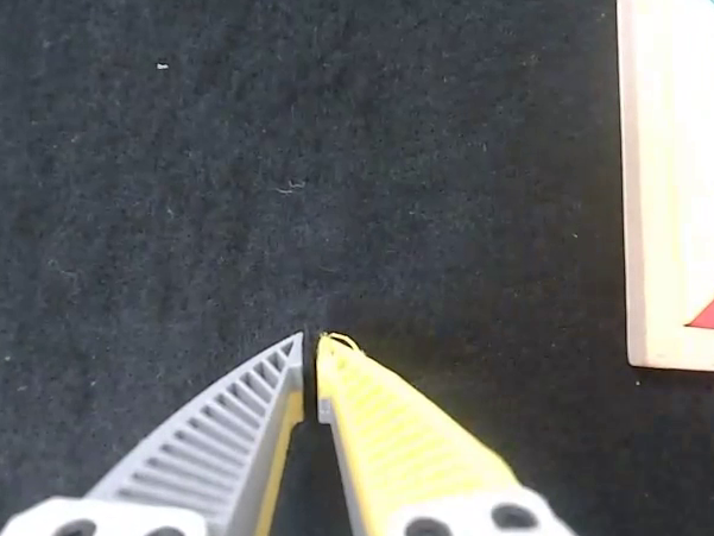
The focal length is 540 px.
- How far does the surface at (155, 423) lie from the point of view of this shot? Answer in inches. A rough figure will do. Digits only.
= 5
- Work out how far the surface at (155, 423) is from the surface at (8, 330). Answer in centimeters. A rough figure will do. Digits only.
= 4
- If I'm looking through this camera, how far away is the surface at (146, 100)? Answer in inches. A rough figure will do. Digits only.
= 6
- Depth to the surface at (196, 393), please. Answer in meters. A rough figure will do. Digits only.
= 0.13
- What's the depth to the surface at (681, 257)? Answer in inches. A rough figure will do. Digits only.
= 6
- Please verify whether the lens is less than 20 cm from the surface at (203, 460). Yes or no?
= yes
